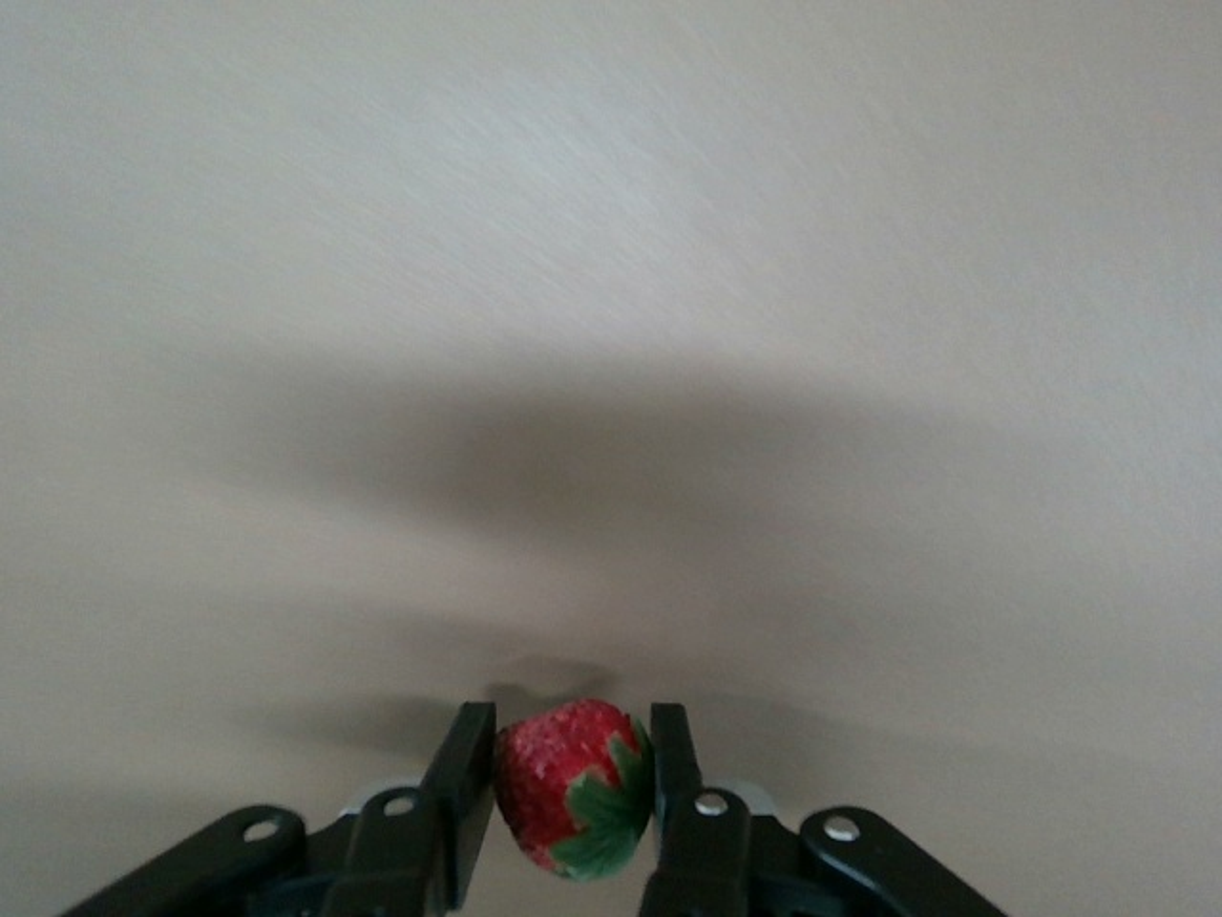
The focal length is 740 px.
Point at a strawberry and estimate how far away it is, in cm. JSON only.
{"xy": [568, 786], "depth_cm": 13.1}
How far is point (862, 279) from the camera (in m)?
0.153
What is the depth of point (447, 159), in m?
0.146
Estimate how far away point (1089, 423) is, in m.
0.161
